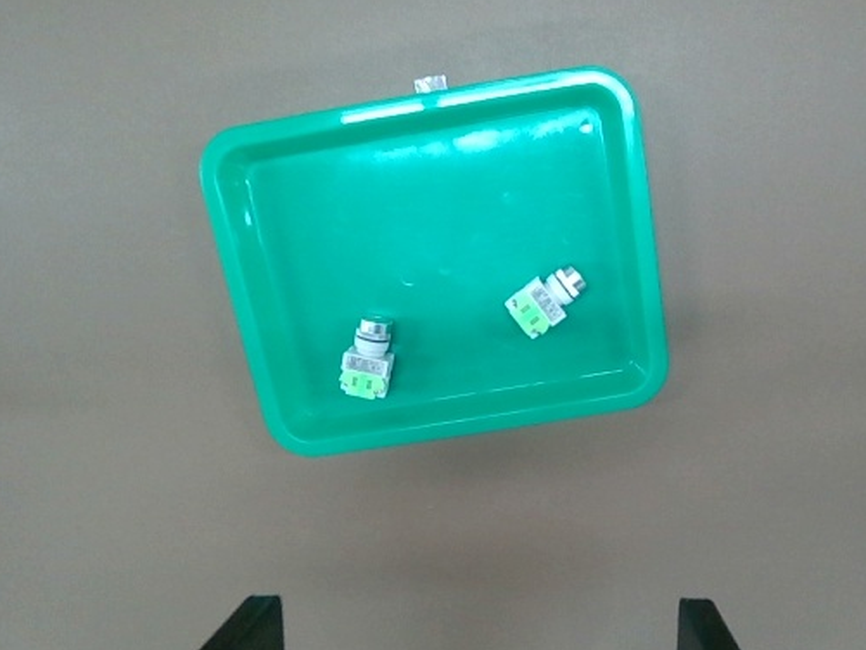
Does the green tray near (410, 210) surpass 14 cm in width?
yes
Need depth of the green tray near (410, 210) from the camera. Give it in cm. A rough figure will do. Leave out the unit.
53
